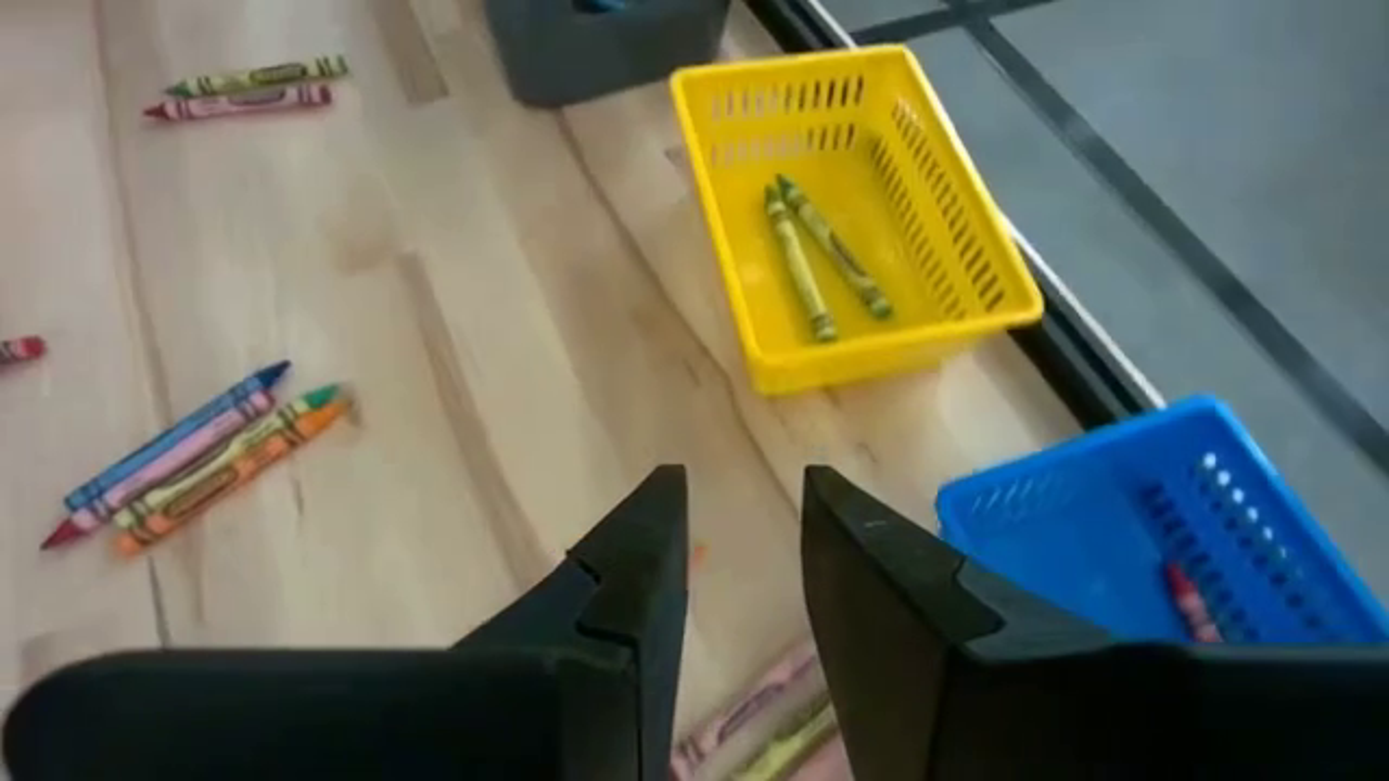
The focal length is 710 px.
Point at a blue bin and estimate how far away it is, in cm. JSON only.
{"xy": [1149, 567], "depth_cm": 26.8}
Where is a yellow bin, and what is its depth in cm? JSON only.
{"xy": [856, 207], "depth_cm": 34.5}
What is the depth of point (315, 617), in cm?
25.4
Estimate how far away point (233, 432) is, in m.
0.282
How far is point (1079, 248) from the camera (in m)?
1.394
